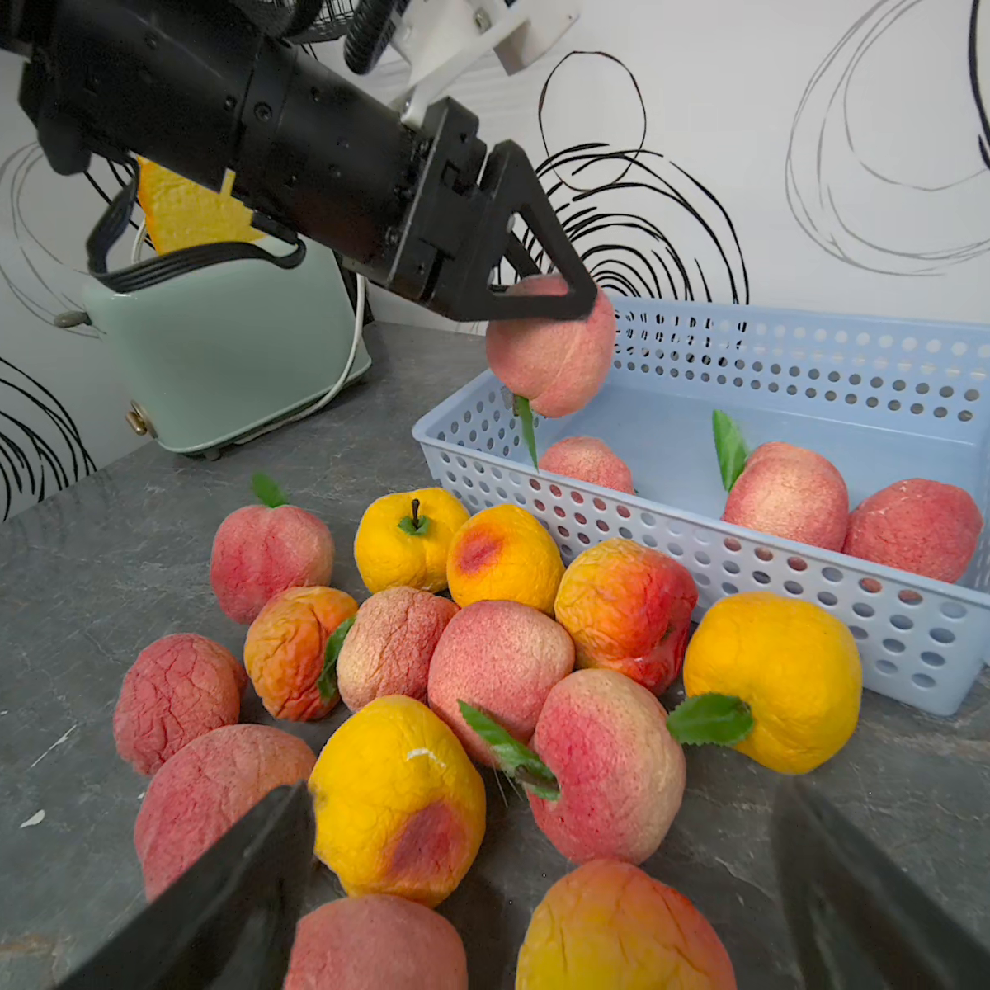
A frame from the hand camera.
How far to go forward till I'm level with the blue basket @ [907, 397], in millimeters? 338
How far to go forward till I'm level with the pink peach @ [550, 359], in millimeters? 208
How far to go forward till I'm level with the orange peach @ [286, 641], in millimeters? 160
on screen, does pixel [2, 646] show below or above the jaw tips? above
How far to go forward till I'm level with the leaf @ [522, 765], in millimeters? 87
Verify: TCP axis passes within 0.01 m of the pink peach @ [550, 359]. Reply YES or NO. NO
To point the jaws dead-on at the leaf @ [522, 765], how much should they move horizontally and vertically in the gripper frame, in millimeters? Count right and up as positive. (-9, -98)
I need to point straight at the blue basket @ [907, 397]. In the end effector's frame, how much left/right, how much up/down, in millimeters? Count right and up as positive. (270, -37)
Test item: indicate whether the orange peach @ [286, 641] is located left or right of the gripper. left
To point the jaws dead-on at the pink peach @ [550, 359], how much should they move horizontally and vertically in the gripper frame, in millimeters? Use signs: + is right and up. (2, 21)
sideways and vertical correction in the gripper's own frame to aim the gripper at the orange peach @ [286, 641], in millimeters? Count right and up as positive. (-133, -104)
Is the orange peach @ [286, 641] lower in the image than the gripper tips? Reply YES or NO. NO
